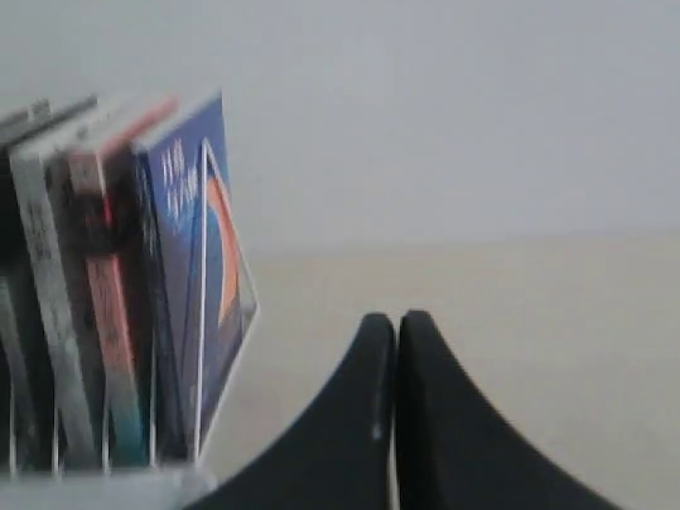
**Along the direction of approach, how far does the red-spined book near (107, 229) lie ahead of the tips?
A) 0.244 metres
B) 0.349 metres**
A)

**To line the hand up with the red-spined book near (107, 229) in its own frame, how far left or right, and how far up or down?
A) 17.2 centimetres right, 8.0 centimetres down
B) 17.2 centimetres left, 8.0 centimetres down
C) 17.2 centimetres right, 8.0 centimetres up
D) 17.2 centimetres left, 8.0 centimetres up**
B)

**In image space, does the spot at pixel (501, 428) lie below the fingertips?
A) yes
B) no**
A)

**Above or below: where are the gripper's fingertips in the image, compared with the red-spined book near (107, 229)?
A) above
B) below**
B)

